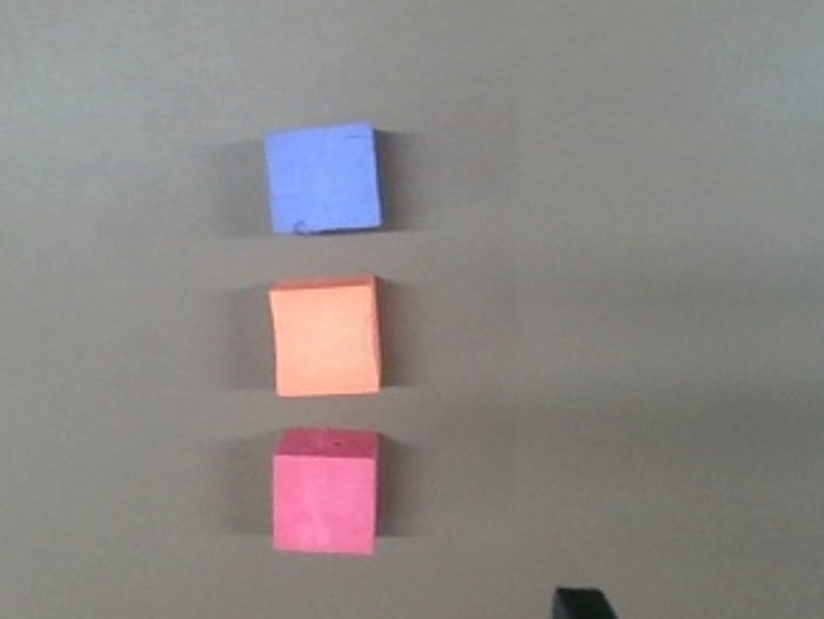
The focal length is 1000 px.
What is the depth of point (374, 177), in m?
0.566
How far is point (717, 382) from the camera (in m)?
0.615
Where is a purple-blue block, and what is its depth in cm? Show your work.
Location: (323, 170)
Opposite edges: (268, 183), (378, 175)
Apparent size = √((378 − 268)² + (183 − 175)²) = 110 px
Actual size ≈ 6.3 cm
Depth = focal length × actual size ÷ apparent size = 1000 × 6.3 ÷ 110 = 57.3 cm
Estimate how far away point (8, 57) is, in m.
0.631
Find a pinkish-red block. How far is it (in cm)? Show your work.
Location: (323, 464)
Opposite edges: (322, 550), (328, 430)
Apparent size = √((328 − 322)² + (550 − 430)²) = 120 px
Actual size ≈ 7.3 cm
Depth = focal length × actual size ÷ apparent size = 1000 × 7.3 ÷ 120 = 60.8 cm
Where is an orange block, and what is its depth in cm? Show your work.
Location: (328, 349)
Opposite edges: (322, 279), (330, 394)
Apparent size = √((330 − 322)² + (394 − 279)²) = 115 px
Actual size ≈ 6.7 cm
Depth = focal length × actual size ÷ apparent size = 1000 × 6.7 ÷ 115 = 58.3 cm
